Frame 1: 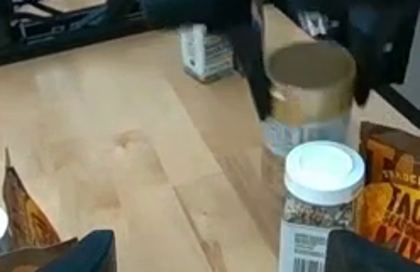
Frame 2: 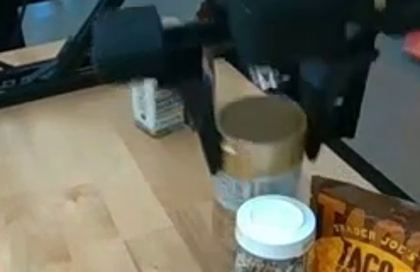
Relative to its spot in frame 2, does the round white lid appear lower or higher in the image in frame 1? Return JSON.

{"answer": "higher"}

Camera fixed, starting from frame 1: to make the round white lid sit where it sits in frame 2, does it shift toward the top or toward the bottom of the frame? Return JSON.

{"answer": "toward the bottom"}

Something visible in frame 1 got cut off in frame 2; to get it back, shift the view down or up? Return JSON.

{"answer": "down"}

